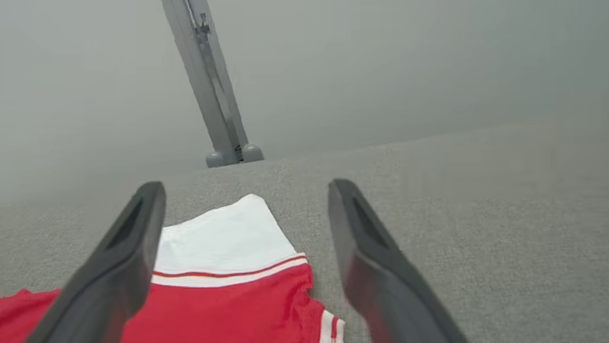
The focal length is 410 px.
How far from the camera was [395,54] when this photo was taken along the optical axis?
0.669m

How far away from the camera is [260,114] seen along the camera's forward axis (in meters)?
0.747

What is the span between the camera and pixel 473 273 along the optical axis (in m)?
0.299

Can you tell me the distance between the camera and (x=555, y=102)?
69.8cm

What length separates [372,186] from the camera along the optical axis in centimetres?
40.4

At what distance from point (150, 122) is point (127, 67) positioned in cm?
11.2

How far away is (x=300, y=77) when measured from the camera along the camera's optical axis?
0.700 m

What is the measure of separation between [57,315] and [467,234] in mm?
314

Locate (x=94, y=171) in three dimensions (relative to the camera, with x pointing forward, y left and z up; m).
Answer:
(0.826, 0.454, -0.001)

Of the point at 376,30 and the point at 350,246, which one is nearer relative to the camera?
the point at 350,246

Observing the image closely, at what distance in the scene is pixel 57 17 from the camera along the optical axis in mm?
641

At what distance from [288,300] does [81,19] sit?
62.4 cm

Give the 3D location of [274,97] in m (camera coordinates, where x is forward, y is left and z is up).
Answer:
(0.725, 0.055, 0.133)

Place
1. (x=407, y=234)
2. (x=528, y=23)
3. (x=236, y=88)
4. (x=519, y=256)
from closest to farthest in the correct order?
1. (x=519, y=256)
2. (x=407, y=234)
3. (x=528, y=23)
4. (x=236, y=88)

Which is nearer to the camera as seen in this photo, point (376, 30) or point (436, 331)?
point (436, 331)

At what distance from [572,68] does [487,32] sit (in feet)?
0.469

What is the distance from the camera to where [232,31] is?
2.168ft

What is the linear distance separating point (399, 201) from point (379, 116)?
37.9cm

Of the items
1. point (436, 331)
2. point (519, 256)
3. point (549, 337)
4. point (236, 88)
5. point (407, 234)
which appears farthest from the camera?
point (236, 88)

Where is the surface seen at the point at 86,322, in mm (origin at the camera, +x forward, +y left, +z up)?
(64, 36, -25)

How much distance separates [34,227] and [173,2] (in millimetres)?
407

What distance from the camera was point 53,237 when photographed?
0.412 m

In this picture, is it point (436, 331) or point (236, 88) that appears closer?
point (436, 331)
